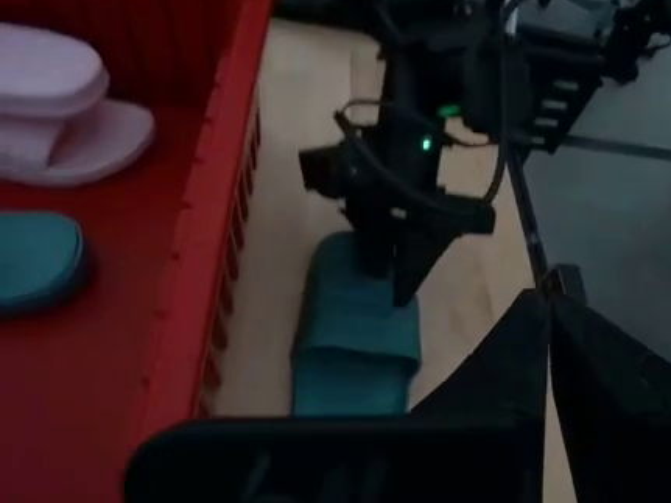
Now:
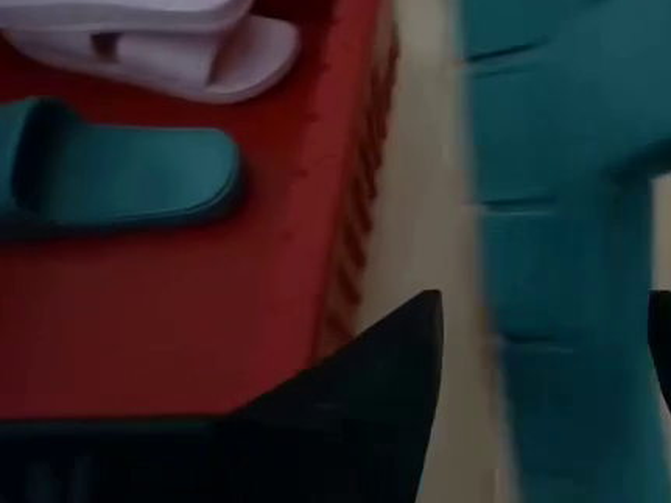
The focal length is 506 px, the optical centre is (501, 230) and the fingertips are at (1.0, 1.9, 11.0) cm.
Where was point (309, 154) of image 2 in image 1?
[179, 241]
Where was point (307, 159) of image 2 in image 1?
[178, 245]
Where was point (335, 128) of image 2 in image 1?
[211, 218]
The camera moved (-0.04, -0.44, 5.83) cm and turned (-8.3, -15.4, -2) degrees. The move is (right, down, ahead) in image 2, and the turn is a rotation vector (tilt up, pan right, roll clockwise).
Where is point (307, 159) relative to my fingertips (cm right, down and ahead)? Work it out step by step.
In image 1: (178, 245)
Lens distortion: small
With the camera's turn undone = (178, 245) rotated by (8.3, 15.4, 2) degrees = (344, 166)
Shift in x = 344 - 307 = 37 px
Pixels from centre = 344 - 501 = -157 px
Depth = (focal length × move right - pixels from centre × move ahead) / shift = (506 × (-0.04) - (-157) × 5.83) / 37 = (-20.24 - (-915.31)) / 37 = 895.07 / 37 = 24.2 cm
Right of the camera = (x - centre x) × depth / focal length = (307 - 501) × 24.2 / 506 = -9.3 cm
Down from the camera = (y - centre y) × depth / focal length = (159 - 230) × 24.2 / 506 = -3.4 cm
From the fingertips = (right, down, depth) - fingertips = (-9.3, -3.4, 24.2) - (1.0, 1.9, 11.0) = (-10.3, -5.3, 13.2) cm
If I closed now, would that point be between the fingertips? no
